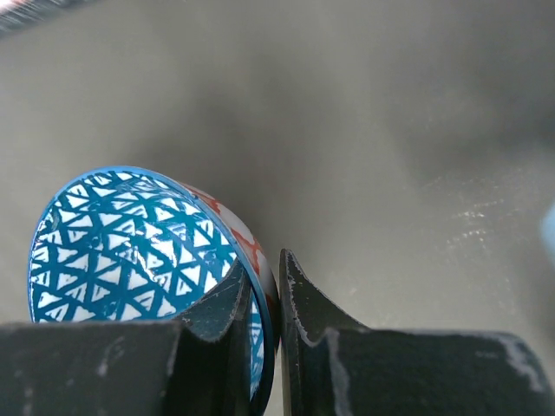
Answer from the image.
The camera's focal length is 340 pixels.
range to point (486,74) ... 13.6 cm
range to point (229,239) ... 11.2 cm
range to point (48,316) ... 15.1 cm
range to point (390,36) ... 14.0 cm
